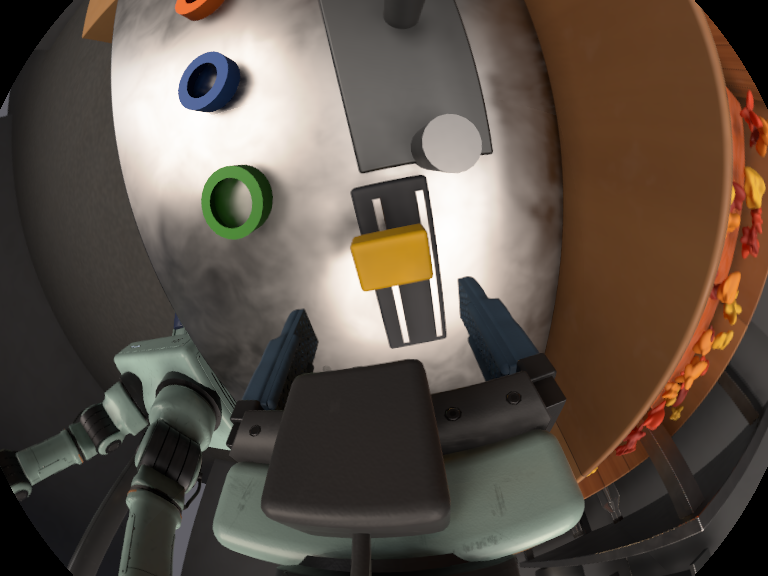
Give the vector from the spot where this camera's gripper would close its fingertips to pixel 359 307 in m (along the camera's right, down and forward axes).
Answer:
(-0.024, 0.004, 0.095)

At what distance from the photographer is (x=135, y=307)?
4.144 feet

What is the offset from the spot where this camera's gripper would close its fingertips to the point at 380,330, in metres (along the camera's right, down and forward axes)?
(-0.003, 0.030, 0.109)

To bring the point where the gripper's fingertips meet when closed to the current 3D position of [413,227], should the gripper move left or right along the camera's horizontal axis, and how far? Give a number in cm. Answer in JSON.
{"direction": "right", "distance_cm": 2.0}

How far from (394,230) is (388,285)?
0.037m

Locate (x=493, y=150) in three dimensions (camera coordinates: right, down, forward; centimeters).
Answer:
(9.4, -11.8, 18.4)

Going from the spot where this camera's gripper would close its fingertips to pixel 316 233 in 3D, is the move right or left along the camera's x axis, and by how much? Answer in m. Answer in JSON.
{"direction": "left", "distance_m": 0.059}

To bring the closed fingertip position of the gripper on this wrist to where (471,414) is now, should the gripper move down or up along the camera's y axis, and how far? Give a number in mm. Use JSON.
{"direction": "down", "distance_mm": 18}

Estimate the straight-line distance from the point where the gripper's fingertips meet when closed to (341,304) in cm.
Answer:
10.2

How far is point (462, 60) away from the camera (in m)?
0.135

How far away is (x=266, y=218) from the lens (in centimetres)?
20.3

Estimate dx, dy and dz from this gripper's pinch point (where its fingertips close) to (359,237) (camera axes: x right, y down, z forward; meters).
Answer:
(-0.016, -0.049, 0.011)

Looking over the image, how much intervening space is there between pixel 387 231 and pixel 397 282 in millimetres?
35

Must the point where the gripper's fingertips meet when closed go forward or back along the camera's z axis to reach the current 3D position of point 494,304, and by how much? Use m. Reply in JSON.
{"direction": "back", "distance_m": 0.042}

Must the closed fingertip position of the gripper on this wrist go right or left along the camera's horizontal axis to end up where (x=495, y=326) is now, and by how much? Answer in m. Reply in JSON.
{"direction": "right", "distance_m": 0.048}

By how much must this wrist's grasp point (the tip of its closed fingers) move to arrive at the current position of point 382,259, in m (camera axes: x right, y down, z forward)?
(-0.001, -0.033, 0.004)

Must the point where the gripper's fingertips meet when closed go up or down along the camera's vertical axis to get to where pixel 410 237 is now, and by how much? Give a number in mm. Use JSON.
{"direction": "up", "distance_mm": 46}

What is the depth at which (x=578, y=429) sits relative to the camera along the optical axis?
204mm

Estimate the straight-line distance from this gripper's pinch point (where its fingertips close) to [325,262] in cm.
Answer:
9.8

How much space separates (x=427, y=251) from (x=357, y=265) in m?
0.046
